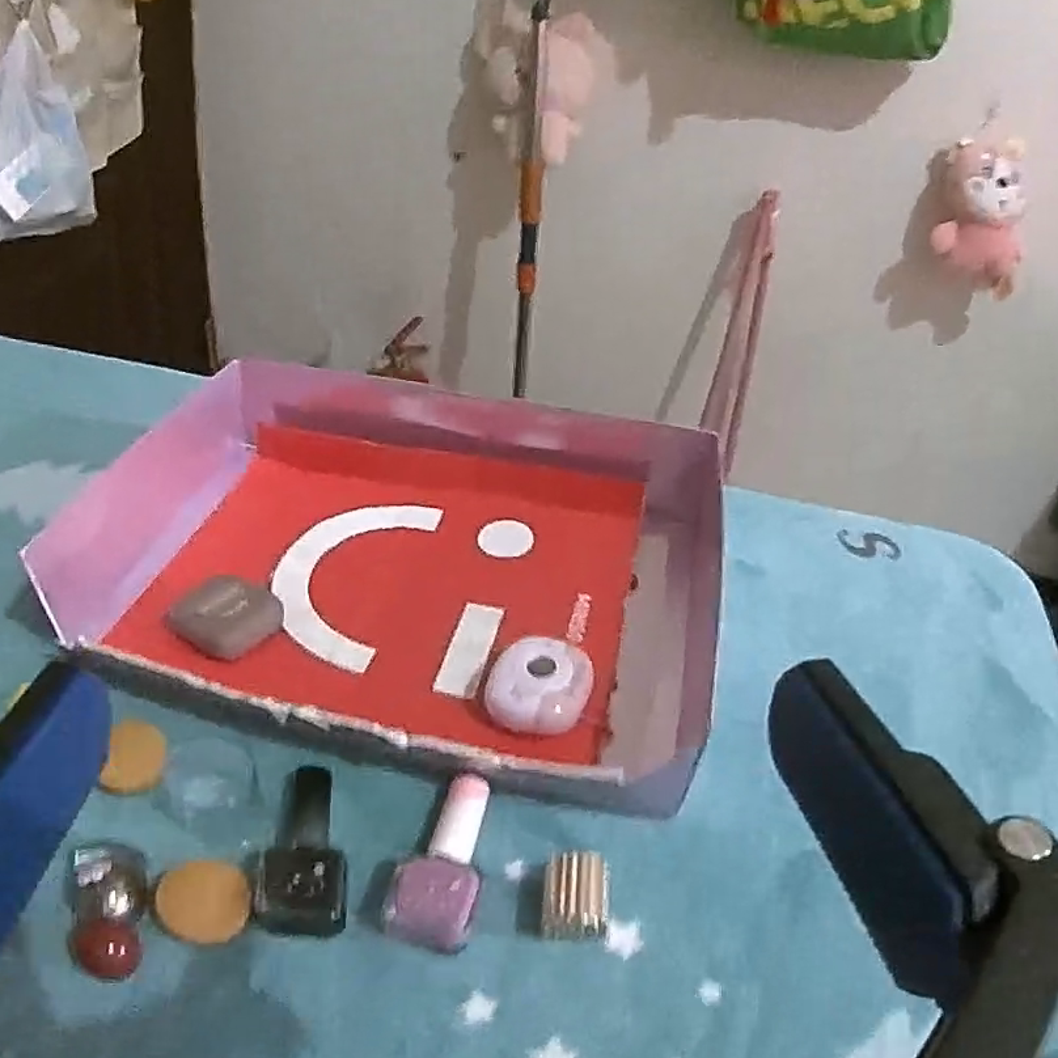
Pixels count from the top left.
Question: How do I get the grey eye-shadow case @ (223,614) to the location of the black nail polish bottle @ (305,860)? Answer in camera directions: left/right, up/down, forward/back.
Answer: right 5.7 cm, down 7.4 cm, back 11.1 cm

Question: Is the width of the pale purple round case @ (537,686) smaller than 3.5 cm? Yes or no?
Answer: no

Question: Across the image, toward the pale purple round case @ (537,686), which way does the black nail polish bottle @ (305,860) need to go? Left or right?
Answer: right

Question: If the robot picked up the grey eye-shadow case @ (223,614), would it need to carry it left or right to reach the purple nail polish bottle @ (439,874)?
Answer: right

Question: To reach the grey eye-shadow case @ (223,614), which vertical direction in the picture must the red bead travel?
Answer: up

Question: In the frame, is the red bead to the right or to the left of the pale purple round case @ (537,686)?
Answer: left

